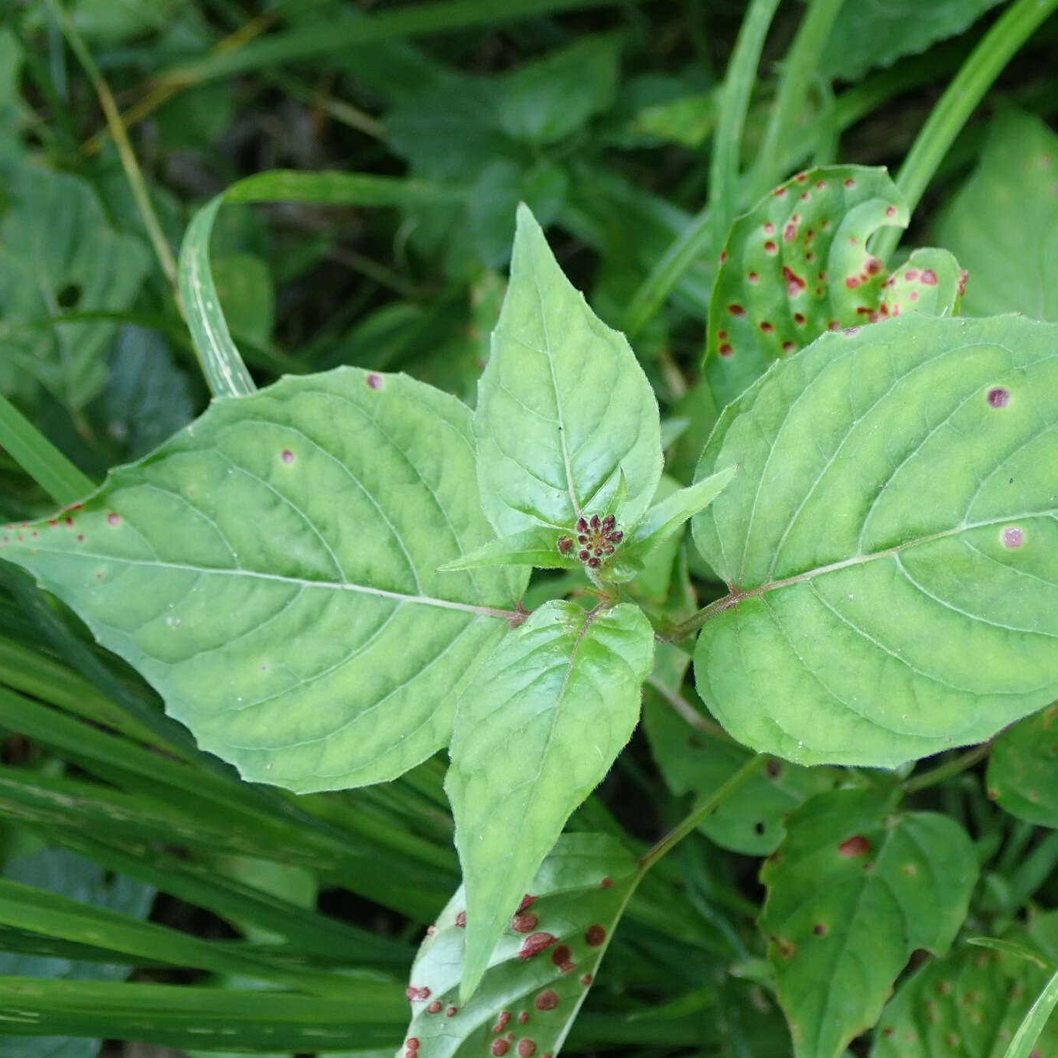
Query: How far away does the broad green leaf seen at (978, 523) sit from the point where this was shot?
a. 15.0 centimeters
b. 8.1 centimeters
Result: a
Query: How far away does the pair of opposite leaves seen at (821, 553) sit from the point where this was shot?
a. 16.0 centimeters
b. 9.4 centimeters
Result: a
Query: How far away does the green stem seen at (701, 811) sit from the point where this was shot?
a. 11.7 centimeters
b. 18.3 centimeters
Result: b
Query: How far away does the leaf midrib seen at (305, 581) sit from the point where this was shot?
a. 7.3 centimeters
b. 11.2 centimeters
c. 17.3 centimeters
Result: c
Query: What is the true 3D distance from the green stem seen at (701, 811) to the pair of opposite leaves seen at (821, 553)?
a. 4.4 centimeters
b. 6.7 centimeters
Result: a
